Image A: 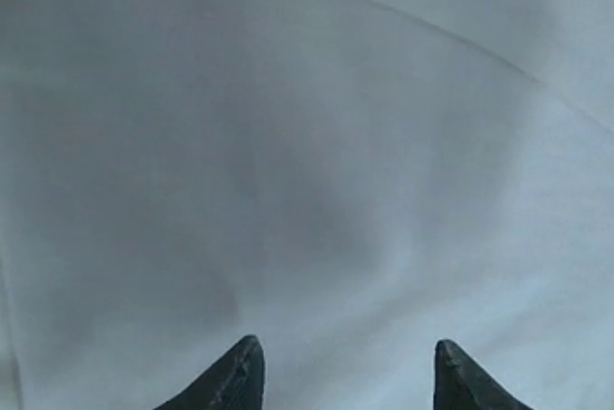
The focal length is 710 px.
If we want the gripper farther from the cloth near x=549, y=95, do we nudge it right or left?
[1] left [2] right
[1]
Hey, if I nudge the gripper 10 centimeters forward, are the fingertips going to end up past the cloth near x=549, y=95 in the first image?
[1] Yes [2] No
[1]
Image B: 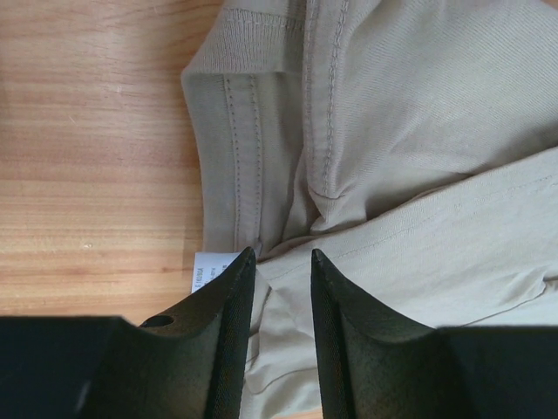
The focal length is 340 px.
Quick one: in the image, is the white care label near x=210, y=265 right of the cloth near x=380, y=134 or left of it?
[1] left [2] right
[1]
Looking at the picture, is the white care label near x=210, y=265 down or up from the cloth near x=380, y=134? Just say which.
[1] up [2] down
[2]
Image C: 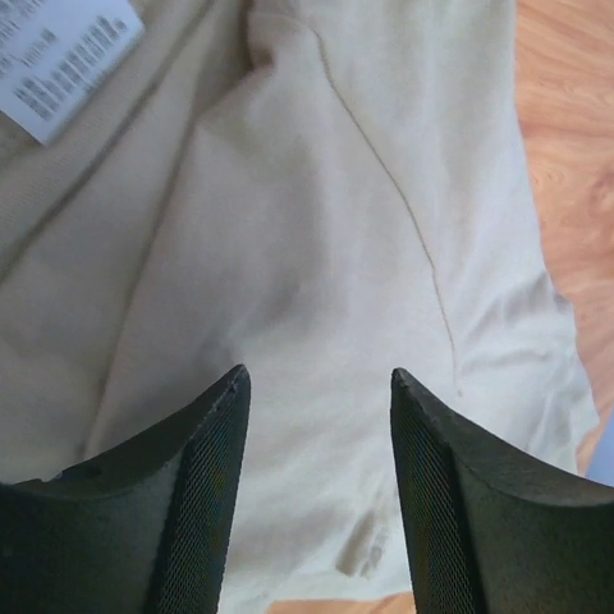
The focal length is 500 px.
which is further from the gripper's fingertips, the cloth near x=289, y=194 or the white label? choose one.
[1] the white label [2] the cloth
[1]
